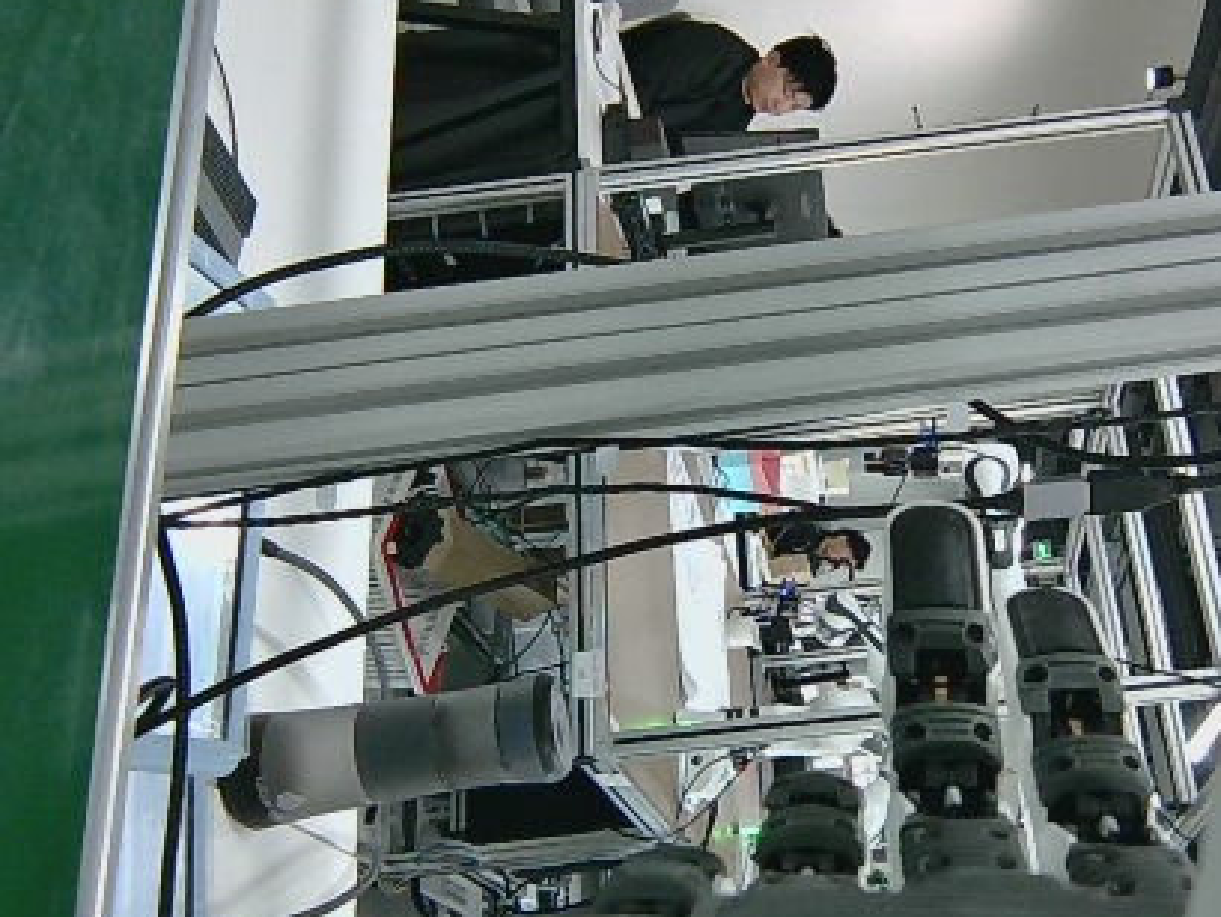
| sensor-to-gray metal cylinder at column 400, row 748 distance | 0.932 metres |
